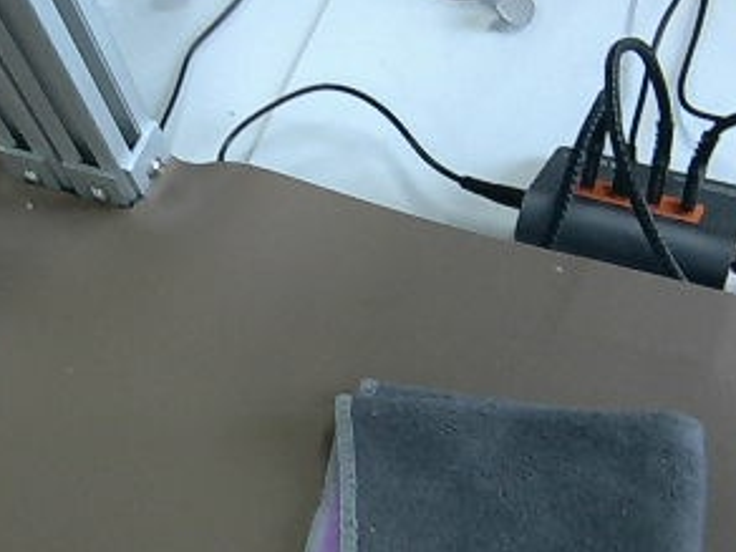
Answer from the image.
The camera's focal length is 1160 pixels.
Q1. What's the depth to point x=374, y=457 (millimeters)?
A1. 405 mm, roughly.

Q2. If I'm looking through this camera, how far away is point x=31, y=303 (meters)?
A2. About 0.469 m.

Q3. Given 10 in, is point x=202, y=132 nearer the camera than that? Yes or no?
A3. no

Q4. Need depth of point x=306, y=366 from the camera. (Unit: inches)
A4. Approximately 17.2 in.

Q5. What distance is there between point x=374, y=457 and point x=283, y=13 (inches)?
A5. ~13.5 in

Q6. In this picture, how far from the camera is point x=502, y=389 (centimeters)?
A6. Close to 42.1 cm.

